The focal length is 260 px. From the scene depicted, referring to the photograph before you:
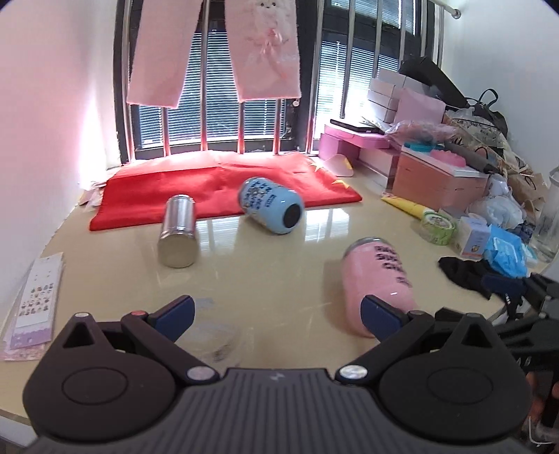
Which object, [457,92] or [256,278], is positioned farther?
[457,92]

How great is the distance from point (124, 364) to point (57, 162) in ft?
2.242

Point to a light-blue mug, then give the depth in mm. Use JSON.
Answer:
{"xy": [271, 205], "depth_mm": 447}

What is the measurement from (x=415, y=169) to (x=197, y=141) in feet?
2.341

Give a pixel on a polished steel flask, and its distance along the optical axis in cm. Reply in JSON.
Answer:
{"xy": [178, 232], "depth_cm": 36.6}

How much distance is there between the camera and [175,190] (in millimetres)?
596

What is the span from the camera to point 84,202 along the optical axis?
1.888ft

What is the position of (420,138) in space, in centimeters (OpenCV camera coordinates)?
(38.7, -25.9, 59.4)

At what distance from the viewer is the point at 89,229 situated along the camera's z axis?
46.8cm

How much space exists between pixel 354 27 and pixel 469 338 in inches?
43.63

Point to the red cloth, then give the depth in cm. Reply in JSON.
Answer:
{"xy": [217, 185], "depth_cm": 63.4}

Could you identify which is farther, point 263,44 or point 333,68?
point 333,68

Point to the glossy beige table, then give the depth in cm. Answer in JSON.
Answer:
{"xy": [272, 269], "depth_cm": 40.1}

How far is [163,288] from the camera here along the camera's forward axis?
0.348 m

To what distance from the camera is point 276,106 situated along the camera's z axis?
85.2cm

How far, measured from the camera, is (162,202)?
22.26 inches

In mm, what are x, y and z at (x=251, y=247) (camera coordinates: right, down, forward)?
(-44, 23, 447)

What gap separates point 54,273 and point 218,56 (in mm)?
783

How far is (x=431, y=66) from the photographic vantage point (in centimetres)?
68.1

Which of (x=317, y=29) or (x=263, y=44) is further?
(x=317, y=29)

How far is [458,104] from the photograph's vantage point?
2.343 feet
